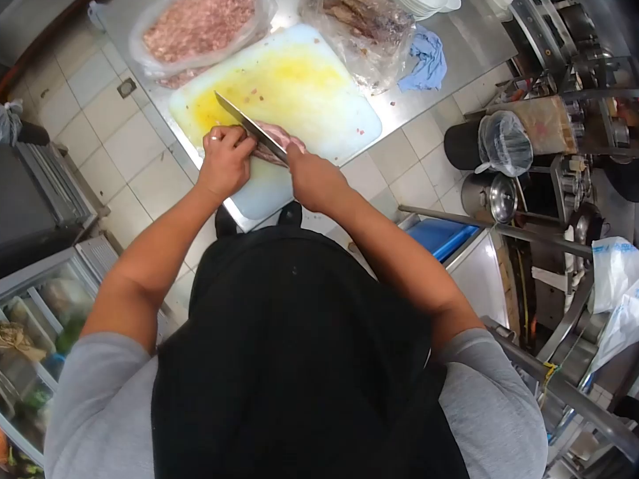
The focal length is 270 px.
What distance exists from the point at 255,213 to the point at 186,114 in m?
0.26

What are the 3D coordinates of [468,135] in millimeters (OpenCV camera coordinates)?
(1086, -725, 1624)

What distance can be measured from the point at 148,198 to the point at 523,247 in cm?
268.2

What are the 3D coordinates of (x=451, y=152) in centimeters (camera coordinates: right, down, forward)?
(93.8, -59.3, 166.7)

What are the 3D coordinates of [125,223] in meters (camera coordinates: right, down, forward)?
(-1.028, -0.089, 1.177)

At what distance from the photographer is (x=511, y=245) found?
6.362ft

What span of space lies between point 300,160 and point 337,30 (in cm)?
39.7

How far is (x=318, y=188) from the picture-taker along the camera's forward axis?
1.421 ft

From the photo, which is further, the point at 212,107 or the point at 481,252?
the point at 481,252

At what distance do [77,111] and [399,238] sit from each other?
176.1cm

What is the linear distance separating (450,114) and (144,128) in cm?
197.2

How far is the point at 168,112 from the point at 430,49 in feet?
2.37

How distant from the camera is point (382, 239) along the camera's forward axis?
1.285 feet

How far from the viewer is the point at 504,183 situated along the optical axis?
4.851 ft

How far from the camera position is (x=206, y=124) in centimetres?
48.4

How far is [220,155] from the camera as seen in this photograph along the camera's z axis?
1.460 feet

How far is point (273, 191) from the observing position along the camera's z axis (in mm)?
570

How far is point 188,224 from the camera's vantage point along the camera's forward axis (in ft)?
1.36

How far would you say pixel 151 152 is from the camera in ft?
3.86
